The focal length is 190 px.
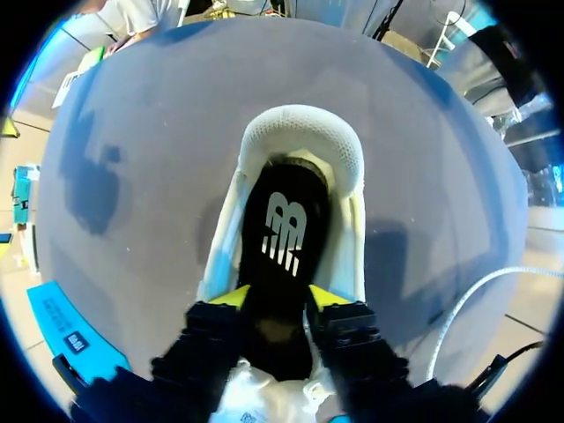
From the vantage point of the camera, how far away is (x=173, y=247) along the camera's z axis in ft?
0.571

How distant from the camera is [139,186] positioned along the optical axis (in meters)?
0.174

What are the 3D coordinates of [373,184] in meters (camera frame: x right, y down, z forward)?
(0.093, -0.031, 0.170)

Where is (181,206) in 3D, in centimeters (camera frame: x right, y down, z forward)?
(-10.3, -0.9, 17.4)

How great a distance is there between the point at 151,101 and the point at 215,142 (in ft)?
0.452

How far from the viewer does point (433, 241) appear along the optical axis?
0.554 ft

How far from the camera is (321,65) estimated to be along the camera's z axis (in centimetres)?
16.9

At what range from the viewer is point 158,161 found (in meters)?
0.174

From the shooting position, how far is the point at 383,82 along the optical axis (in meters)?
0.167

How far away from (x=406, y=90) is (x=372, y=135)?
0.113 metres

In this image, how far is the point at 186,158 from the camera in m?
0.173

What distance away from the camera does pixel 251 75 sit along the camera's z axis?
0.560ft

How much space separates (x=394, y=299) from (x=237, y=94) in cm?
29.2

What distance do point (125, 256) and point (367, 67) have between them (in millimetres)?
401

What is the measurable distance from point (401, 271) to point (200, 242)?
0.218m

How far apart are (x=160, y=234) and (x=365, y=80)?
30.2cm

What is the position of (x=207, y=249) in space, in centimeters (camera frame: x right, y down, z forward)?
(-7.3, 3.4, 17.3)

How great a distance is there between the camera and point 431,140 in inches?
6.59
